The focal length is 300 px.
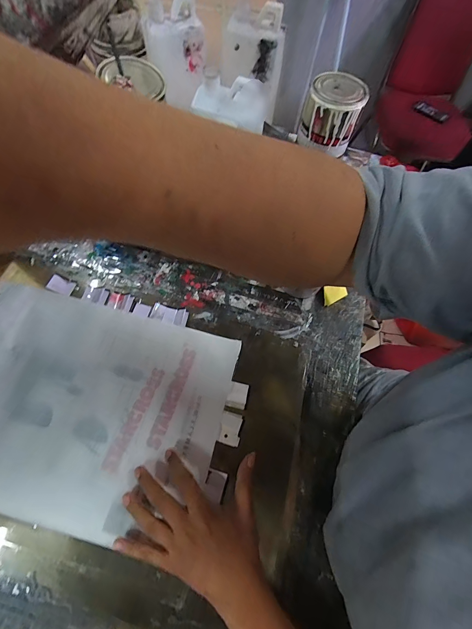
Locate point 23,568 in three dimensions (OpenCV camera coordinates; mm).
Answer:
(-254, 303, 353)

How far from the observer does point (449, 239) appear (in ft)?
0.623

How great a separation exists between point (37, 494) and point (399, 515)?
42.1 cm

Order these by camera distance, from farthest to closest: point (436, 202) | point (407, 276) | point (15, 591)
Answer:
point (15, 591), point (407, 276), point (436, 202)

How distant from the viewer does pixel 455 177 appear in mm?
198

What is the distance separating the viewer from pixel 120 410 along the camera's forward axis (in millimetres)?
431

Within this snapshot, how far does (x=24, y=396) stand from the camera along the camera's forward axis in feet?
1.406

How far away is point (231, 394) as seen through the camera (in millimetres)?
440

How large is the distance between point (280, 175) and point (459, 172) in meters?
0.149

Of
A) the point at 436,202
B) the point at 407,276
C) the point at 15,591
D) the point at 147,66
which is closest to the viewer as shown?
the point at 436,202

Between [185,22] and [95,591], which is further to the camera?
[185,22]

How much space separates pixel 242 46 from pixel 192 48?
3.48 inches

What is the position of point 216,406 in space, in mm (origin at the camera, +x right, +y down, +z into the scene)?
(-29, 134, 432)

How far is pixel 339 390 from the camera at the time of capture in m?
0.461

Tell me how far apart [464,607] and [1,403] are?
53.7 centimetres

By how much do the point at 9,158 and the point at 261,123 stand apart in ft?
1.532

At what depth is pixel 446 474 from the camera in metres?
0.232

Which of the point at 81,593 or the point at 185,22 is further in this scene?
the point at 185,22

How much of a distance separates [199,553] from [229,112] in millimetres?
560

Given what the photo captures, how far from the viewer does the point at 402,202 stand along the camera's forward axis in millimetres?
200

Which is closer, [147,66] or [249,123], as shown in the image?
[249,123]

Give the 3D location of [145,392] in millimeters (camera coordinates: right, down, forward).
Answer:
(-135, 117, 441)

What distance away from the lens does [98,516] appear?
1.224 ft
